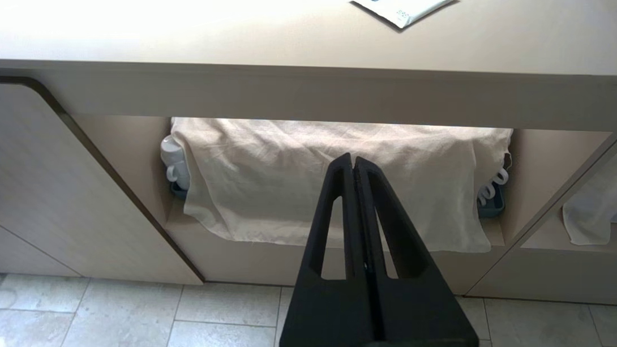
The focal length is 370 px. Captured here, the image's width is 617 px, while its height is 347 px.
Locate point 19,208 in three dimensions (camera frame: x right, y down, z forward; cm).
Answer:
(-64.0, 7.7, 82.7)

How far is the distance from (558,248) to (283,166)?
2.173ft

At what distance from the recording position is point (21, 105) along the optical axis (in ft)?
1.78

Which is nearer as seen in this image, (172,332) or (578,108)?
(578,108)

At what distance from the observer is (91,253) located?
102.3 centimetres

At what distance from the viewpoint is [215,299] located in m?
1.19

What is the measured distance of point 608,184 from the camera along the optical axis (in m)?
0.77

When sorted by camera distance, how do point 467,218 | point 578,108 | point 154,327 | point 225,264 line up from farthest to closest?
point 154,327, point 225,264, point 467,218, point 578,108

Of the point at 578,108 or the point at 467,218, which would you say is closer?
the point at 578,108

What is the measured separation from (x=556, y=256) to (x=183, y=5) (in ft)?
3.09

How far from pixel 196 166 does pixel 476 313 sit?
0.95 meters

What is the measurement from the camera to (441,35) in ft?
1.56

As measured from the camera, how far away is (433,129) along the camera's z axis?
0.75m

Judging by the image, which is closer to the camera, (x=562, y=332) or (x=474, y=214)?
(x=474, y=214)

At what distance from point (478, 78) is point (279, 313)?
948 millimetres

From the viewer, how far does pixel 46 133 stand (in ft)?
1.94

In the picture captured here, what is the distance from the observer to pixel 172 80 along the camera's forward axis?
0.49 m

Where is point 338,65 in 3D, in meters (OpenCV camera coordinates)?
(0.036, -0.131, 0.448)

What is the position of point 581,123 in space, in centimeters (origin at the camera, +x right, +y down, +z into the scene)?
(38.0, -6.9, 49.5)

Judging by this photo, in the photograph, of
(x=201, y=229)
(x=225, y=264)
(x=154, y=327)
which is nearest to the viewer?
(x=201, y=229)

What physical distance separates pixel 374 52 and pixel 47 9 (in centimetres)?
47.8

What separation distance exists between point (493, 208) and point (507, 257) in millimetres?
138

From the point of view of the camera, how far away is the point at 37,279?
4.172ft
